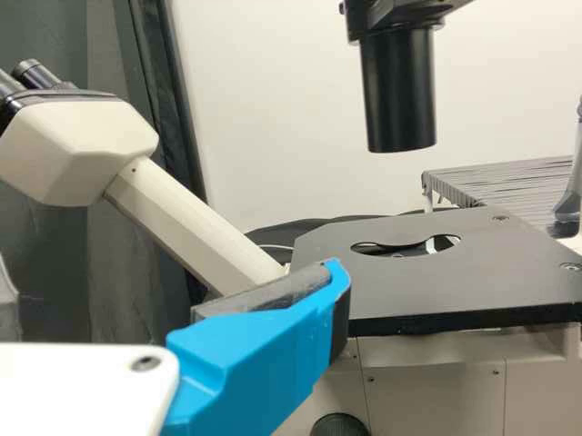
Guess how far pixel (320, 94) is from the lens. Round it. ~105 cm
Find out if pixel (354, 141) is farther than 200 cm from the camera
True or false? false
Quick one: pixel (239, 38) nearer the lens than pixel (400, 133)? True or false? false
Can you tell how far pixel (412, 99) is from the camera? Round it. ~25 cm
